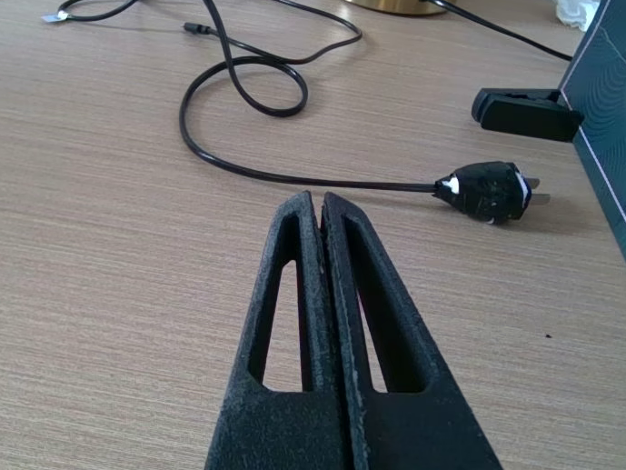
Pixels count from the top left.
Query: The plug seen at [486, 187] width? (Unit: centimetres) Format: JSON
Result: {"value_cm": 3.3}
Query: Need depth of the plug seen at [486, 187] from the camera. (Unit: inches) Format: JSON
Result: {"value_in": 12.1}
